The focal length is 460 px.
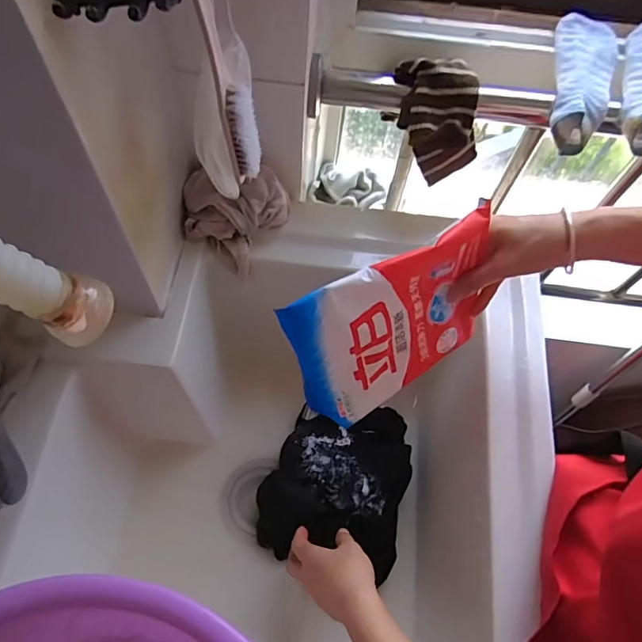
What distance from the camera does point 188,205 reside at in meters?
0.540

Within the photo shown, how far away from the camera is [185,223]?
0.540 m

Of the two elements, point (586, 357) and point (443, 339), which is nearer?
point (443, 339)

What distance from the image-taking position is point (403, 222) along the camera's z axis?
59.4 cm

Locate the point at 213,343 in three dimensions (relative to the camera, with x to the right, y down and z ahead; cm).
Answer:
(-14.0, 3.2, 59.4)

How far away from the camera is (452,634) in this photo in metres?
0.488

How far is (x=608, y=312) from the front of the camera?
2.767 ft

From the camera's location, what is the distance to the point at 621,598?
237mm

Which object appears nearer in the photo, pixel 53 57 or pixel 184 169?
pixel 53 57

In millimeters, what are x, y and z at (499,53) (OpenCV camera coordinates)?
(194, -289, 564)

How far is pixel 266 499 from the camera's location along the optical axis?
1.805 feet

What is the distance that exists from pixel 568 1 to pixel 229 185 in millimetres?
449

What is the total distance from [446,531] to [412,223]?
0.382 metres

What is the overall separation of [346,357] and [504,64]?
0.392m

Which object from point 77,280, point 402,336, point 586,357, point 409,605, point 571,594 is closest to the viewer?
point 77,280

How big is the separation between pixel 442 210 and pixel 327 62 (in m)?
0.658

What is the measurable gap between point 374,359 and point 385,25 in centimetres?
38.0

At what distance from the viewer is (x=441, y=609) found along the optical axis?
19.97 inches

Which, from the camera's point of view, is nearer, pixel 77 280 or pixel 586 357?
pixel 77 280

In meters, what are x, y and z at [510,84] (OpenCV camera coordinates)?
(0.212, -0.261, 0.573)

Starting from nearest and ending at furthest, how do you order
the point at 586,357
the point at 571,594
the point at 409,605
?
the point at 571,594 < the point at 409,605 < the point at 586,357

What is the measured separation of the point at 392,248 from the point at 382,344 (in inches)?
7.14

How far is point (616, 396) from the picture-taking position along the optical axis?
100.6 centimetres
